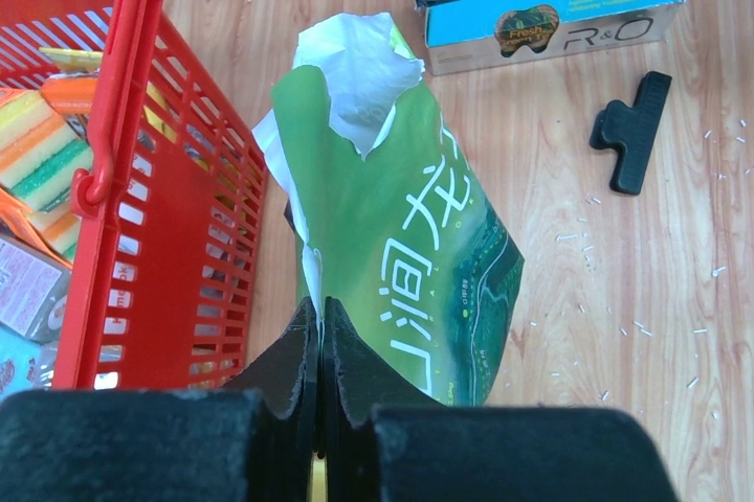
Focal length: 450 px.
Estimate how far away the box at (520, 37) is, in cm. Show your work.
Real span ≈ 19.2 cm
Edge pixels: (425, 37), (662, 37)
Span in the image = 662 − 425 = 237 px
Depth = focal length × real span / span in the image = 450 × 19.2 / 237 = 36.5 cm
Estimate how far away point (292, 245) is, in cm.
45.0
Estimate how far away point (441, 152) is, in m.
0.211
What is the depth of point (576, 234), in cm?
36.7
